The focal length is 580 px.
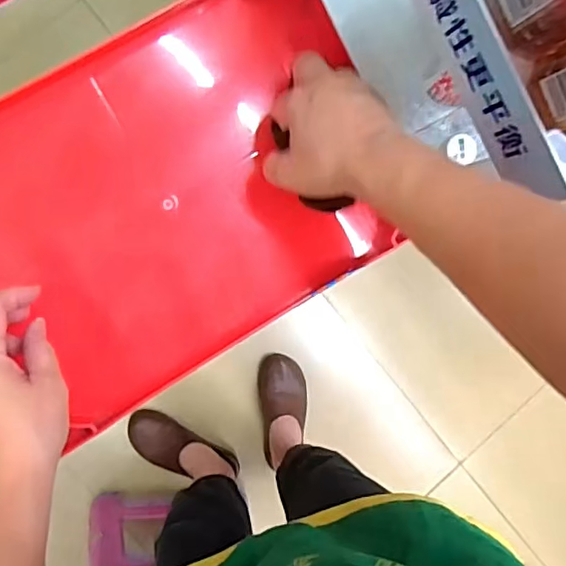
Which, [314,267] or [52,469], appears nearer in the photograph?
[52,469]

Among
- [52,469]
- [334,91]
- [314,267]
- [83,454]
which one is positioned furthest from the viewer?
[83,454]

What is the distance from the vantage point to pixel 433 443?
125.2cm

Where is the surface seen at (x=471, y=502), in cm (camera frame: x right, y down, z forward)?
(38.8, 45.8, 121.9)

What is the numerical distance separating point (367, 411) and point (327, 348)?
16.3 cm

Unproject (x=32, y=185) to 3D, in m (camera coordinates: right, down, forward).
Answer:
(-0.189, -0.073, 0.425)

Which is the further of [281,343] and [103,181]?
[281,343]

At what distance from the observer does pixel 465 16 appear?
337mm

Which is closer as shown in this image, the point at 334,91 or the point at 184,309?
the point at 334,91

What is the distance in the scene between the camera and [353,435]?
1.21m

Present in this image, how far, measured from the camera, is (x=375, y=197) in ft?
1.13

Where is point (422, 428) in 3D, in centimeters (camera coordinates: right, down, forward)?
(29.4, 31.2, 124.9)

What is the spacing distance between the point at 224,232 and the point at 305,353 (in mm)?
759

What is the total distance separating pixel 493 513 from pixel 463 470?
0.10m

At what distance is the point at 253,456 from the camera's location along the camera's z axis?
1151mm

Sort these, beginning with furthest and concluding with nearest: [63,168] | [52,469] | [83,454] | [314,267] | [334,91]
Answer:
[83,454], [314,267], [63,168], [334,91], [52,469]

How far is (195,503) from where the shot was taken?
80.4 centimetres

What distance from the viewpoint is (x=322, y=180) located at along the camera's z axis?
14.52 inches

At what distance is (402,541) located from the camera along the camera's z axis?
519 mm

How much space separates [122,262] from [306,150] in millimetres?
168

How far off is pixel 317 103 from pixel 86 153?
0.18 metres

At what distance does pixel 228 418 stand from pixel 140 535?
294 millimetres

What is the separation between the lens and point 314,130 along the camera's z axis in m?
0.38
